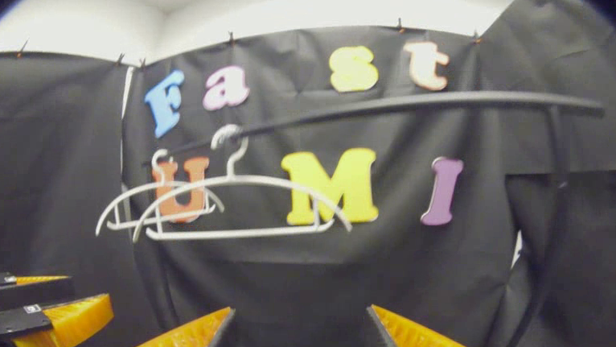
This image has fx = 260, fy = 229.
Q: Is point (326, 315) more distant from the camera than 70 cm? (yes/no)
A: Yes.
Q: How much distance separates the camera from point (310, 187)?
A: 91.2 cm.
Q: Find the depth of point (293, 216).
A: 89.9 cm.
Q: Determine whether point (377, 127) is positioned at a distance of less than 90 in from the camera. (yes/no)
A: Yes.
